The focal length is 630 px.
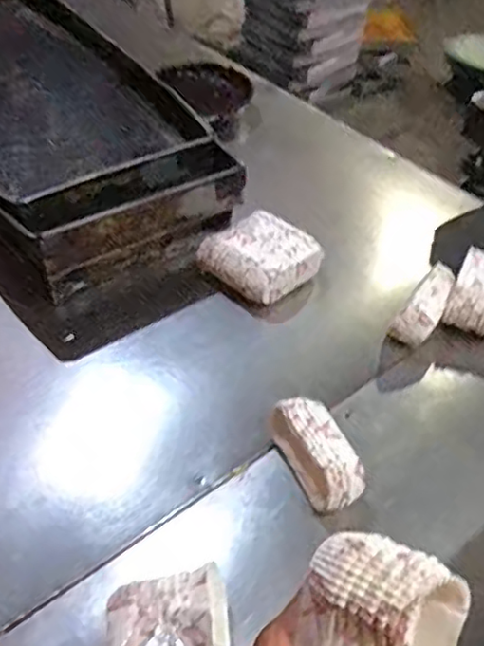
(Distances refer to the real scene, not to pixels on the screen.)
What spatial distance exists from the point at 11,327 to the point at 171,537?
42.8 centimetres

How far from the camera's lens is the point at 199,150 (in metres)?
1.063

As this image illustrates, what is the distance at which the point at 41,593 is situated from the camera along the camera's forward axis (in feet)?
2.229

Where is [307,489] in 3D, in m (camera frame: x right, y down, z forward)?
(0.076, 0.197, 0.728)

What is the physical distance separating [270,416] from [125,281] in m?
0.427

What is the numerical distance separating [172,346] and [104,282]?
196 mm

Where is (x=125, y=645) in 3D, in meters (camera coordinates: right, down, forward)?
(-0.107, 0.296, 0.567)

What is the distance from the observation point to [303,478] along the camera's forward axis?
745mm

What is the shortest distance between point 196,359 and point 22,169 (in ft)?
1.515

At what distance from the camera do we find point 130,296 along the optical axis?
112.8 cm

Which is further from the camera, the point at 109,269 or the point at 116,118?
the point at 116,118

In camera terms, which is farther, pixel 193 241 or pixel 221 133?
pixel 221 133

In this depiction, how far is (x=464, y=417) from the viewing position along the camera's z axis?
854 millimetres

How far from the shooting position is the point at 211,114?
152.1 cm

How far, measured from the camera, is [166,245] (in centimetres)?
110.2

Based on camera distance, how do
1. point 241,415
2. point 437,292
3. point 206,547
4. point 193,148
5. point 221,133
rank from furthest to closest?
point 221,133, point 193,148, point 437,292, point 241,415, point 206,547

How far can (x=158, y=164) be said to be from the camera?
1.044 metres

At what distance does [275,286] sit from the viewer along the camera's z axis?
997 mm

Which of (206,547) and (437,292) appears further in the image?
(437,292)

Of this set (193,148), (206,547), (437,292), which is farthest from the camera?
(193,148)

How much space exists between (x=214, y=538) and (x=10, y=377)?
42.3 centimetres

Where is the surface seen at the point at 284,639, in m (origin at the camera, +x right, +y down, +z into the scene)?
(0.027, 0.205, 0.395)

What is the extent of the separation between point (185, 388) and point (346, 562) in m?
0.552
